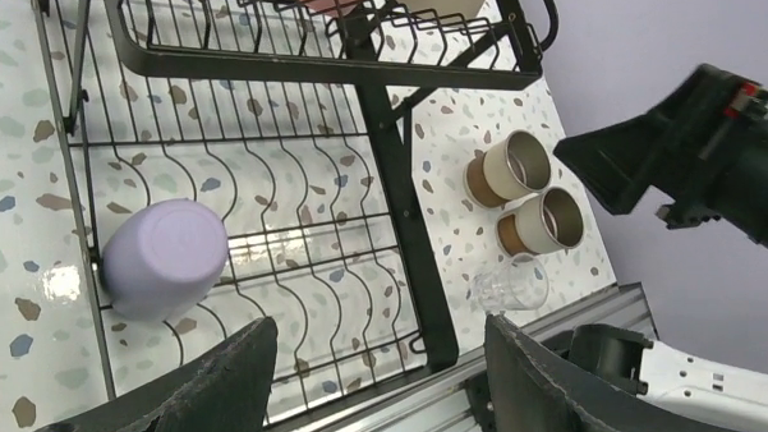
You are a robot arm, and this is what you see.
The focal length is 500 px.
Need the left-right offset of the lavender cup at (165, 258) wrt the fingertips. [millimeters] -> 135 mm to the left
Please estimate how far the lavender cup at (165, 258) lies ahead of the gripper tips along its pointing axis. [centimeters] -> ~10.8 cm
